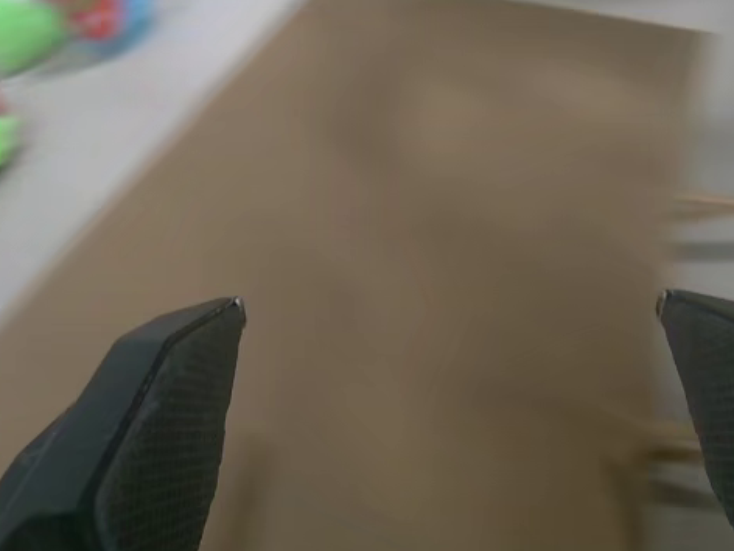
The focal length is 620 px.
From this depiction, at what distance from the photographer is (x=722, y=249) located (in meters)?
0.173

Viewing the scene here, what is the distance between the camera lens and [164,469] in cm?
7.1

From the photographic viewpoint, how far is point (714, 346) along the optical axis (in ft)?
0.275

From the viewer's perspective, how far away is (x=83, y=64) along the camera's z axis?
47.7 centimetres

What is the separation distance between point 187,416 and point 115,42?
0.449 meters

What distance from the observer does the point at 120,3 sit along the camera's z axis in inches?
17.50

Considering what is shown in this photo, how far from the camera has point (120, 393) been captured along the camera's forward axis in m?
0.069

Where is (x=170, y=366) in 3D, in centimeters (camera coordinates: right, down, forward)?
(-2.3, 1.1, 7.4)

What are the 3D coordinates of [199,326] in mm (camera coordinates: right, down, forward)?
(-23, 7, 86)

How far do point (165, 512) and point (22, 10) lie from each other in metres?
0.532

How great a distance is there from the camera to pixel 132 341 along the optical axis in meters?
0.077

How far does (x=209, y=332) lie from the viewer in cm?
8.9

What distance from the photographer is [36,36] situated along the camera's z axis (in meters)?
0.493

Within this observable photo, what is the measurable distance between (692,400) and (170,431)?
0.245 ft

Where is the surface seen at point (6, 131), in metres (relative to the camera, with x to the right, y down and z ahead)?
(-0.229, -0.092, 0.405)
